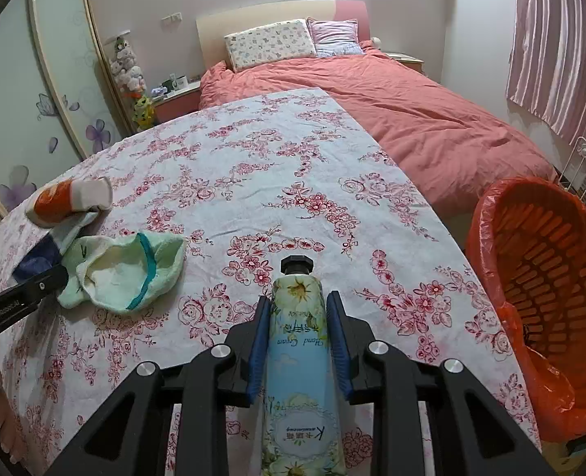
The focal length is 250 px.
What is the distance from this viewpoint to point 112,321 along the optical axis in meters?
0.133

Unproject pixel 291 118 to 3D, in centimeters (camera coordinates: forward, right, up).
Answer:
(28.3, -0.3, 14.6)

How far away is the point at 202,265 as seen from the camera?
0.513 ft

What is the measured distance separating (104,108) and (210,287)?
2284 millimetres

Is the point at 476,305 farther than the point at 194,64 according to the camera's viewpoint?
No

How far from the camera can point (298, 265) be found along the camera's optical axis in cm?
12.9

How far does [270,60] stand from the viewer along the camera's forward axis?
61.81 inches

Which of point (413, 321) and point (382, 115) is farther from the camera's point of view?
point (382, 115)

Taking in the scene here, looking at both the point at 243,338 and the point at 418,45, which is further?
the point at 418,45

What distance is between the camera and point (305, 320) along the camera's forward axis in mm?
100

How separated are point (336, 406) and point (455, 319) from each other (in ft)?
0.280

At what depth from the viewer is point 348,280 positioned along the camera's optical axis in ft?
0.453

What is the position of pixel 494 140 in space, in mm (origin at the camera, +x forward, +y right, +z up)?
(685, 775, 383)

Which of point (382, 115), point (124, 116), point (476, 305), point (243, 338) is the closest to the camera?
point (243, 338)

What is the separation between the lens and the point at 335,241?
0.157m

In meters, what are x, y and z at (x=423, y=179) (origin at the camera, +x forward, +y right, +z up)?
(0.574, 0.334, 0.151)

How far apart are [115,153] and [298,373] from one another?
0.414 metres

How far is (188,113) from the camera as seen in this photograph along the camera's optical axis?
66.56 inches

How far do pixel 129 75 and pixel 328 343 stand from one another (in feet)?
7.606

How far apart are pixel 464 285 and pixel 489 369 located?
0.054 meters

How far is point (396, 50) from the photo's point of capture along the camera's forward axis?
191.5 centimetres

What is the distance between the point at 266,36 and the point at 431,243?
2090mm

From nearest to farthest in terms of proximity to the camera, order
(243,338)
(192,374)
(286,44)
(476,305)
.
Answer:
(192,374)
(243,338)
(476,305)
(286,44)
